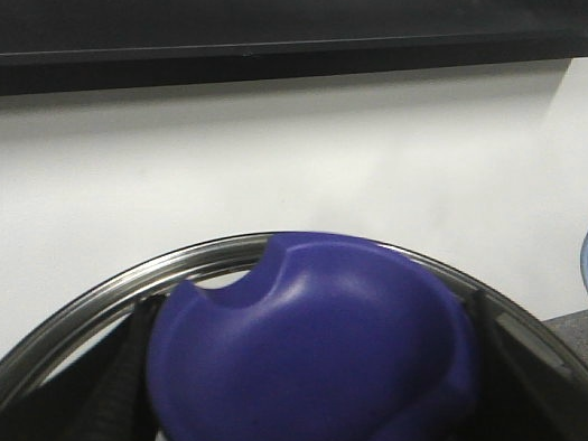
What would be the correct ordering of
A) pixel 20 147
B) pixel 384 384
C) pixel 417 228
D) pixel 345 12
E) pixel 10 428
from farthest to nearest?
pixel 417 228 → pixel 20 147 → pixel 345 12 → pixel 384 384 → pixel 10 428

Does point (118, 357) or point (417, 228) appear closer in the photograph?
point (118, 357)

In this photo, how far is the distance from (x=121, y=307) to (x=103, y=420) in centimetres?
10.9

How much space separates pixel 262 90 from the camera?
39.2 cm

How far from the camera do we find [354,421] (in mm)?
111

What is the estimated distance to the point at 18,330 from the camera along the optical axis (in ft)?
1.354

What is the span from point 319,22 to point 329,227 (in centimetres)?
18.6

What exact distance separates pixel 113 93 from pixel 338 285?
28.5cm

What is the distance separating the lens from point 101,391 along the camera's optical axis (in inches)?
3.08

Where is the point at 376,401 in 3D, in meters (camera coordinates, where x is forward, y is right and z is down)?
(0.113, 0.017, 0.036)

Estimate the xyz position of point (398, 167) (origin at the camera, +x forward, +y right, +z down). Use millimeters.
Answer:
(459, 88, -45)

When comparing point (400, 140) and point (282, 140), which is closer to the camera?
point (282, 140)

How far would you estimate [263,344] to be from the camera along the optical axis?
0.381ft

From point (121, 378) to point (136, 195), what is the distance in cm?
32.5

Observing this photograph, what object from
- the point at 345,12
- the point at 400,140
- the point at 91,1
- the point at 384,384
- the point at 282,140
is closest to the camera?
the point at 384,384

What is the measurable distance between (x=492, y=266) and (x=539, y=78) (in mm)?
187

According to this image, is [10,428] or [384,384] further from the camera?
[384,384]

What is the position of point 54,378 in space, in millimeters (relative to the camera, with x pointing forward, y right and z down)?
(81, -33, 22)

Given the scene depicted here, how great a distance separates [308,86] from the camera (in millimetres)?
403

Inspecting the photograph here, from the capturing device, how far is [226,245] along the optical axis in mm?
210

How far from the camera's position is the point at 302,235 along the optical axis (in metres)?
0.130

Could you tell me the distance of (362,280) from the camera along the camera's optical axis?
0.413ft

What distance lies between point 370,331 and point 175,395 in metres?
0.042
